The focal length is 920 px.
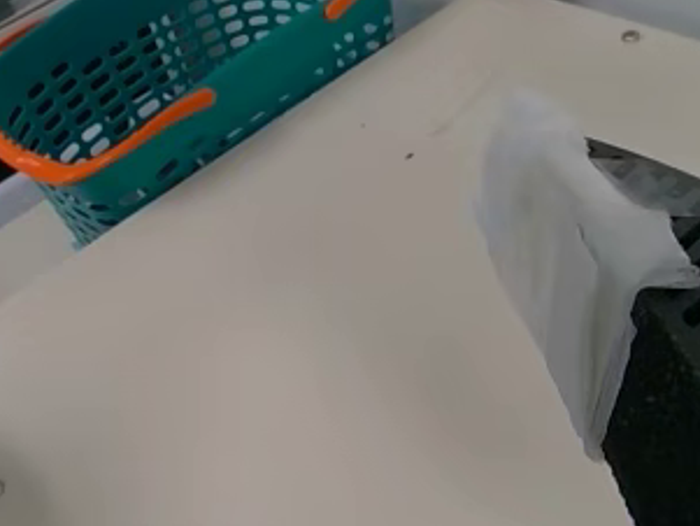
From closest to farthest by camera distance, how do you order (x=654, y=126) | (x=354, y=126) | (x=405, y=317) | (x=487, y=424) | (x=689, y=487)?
(x=689, y=487) < (x=487, y=424) < (x=405, y=317) < (x=654, y=126) < (x=354, y=126)

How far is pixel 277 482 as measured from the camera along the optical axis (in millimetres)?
507

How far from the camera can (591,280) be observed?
0.095 m

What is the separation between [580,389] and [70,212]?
0.699m

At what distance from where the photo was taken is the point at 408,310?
1.875 feet

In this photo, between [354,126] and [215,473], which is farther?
[354,126]

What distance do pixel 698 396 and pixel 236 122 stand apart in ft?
2.189

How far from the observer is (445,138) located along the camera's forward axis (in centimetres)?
67.8

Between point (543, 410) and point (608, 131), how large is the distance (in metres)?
0.235

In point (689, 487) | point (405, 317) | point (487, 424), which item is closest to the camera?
point (689, 487)

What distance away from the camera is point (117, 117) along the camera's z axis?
0.912 metres

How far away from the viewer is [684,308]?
86mm

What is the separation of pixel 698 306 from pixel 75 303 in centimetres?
59.9

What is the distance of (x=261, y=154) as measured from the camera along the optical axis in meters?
0.714

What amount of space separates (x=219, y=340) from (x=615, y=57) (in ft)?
1.212

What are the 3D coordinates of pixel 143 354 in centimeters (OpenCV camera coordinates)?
(-13.4, 5.9, 59.2)

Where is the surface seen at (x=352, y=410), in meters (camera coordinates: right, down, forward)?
(0.000, 0.082, 0.530)

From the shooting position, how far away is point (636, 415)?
0.093m

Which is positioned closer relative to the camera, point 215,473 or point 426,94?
point 215,473

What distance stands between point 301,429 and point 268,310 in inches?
3.77

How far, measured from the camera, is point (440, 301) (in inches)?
22.53

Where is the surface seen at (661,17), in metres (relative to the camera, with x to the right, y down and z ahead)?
(0.258, -0.204, 0.764)

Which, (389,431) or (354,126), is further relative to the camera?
(354,126)
